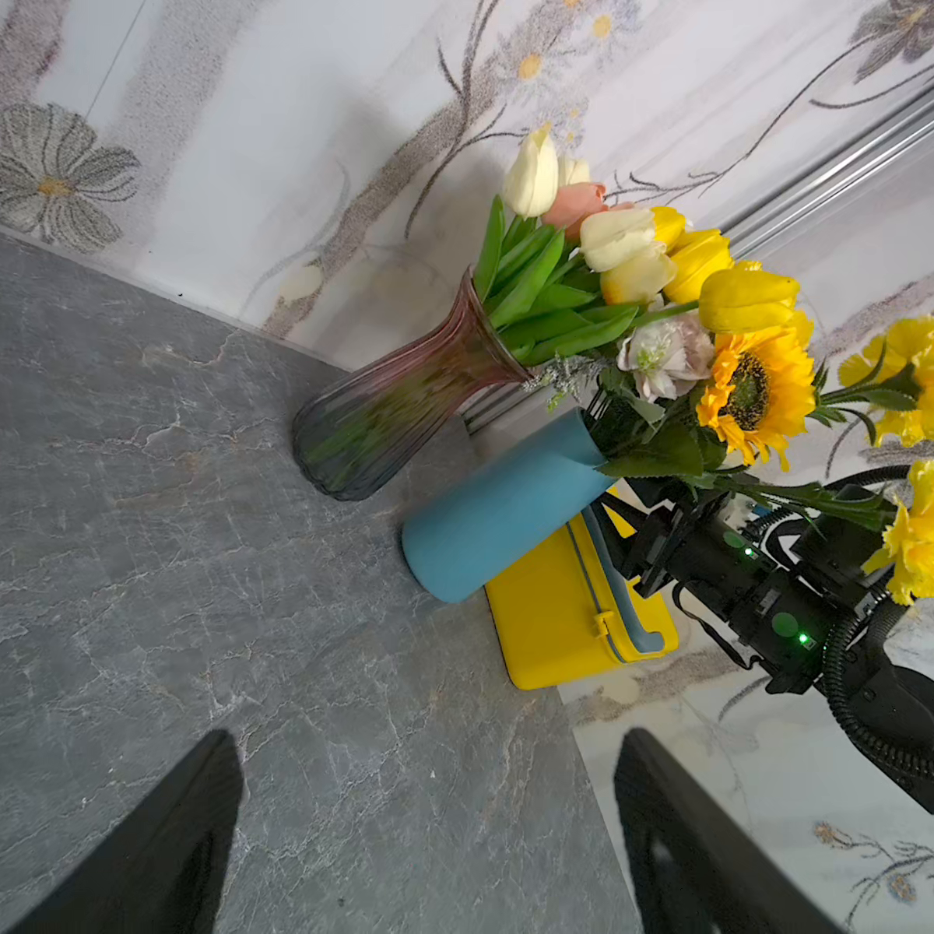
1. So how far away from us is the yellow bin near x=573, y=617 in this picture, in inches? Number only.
21
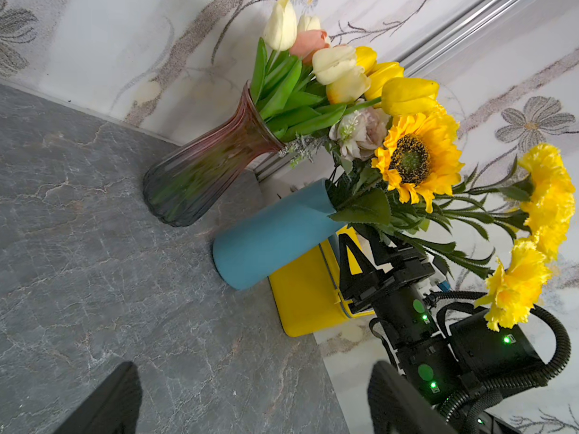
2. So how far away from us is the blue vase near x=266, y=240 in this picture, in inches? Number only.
18
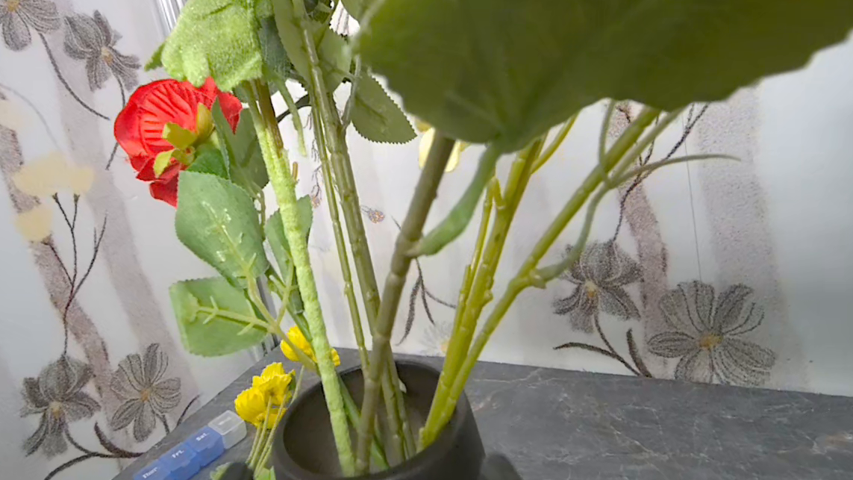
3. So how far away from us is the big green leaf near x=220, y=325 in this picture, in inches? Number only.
8
